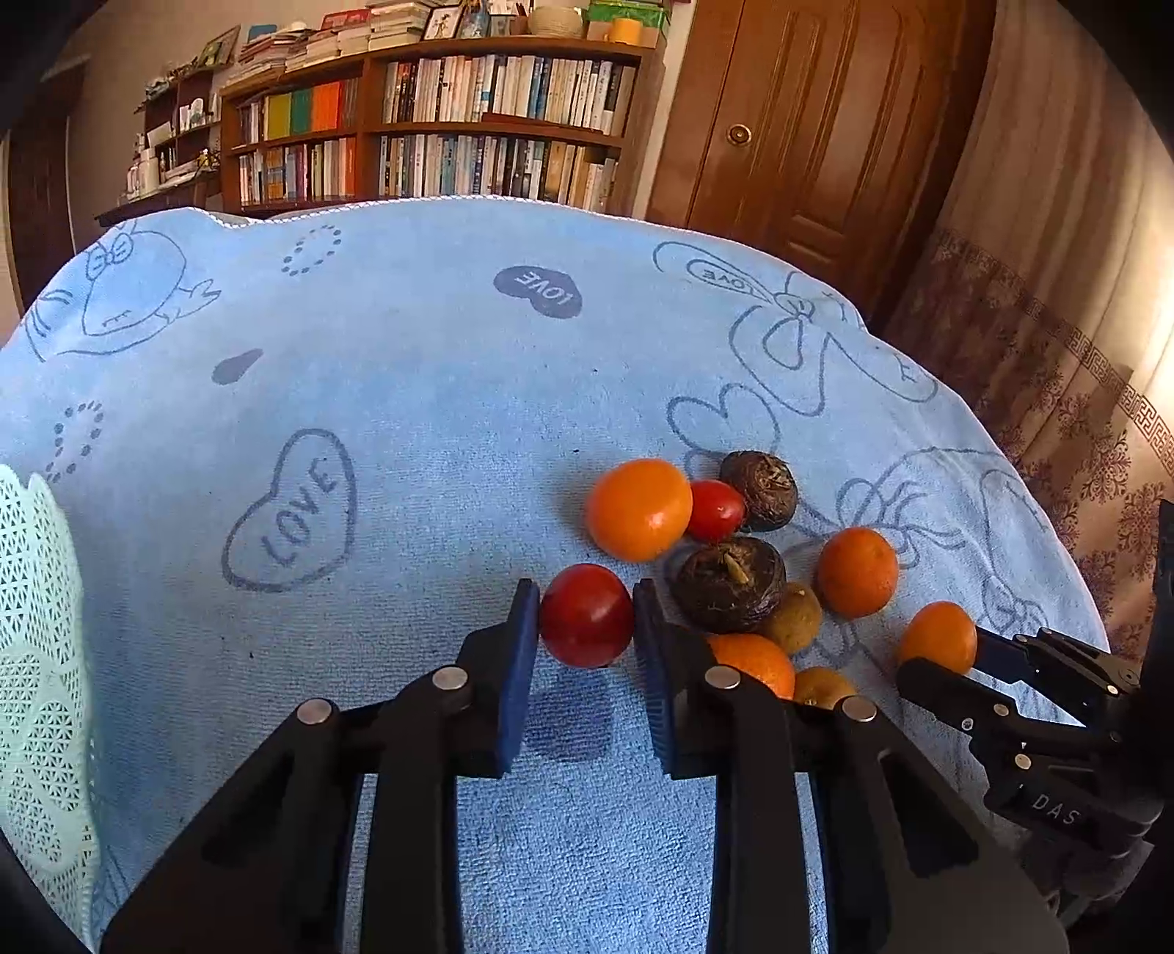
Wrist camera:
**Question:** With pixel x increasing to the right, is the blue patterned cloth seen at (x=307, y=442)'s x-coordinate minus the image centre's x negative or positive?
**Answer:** negative

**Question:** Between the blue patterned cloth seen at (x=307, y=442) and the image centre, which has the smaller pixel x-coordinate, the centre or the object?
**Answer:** the object

